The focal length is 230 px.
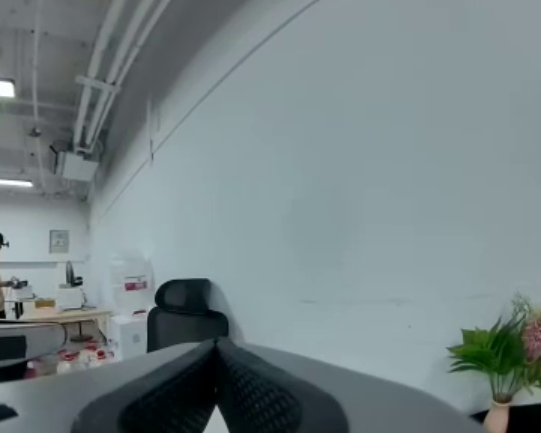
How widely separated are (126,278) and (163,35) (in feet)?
7.322

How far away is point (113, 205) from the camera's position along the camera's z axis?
2322 mm

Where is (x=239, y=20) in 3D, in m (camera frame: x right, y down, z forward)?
(-0.111, -1.033, 0.997)

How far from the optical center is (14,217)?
116.33 inches

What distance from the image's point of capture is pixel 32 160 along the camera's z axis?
255.1 centimetres

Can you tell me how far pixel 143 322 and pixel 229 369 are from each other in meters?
1.561

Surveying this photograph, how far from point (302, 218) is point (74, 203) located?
540.7cm

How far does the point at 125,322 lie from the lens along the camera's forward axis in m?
1.200

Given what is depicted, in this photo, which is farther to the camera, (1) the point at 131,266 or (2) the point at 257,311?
(1) the point at 131,266

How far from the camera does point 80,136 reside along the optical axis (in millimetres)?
2034

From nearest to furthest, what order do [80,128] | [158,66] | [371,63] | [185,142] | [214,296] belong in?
[371,63]
[214,296]
[185,142]
[158,66]
[80,128]

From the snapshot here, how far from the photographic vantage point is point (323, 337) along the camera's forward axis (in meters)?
0.641

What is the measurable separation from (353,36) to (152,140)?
154.0cm

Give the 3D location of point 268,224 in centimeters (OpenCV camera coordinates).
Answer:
(-0.7, 2.9, 81.5)

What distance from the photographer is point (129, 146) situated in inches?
78.87

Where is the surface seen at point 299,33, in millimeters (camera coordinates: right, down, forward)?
(139, -690, 759)

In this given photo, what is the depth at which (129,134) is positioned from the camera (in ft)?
6.674

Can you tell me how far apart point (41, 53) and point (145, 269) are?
2.533 meters

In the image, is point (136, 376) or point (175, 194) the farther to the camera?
point (175, 194)

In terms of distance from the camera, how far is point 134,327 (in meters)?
1.216

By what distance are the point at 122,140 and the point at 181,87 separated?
1403mm

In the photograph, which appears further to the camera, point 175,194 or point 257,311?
point 175,194

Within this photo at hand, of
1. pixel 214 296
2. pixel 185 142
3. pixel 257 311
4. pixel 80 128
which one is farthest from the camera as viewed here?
pixel 80 128
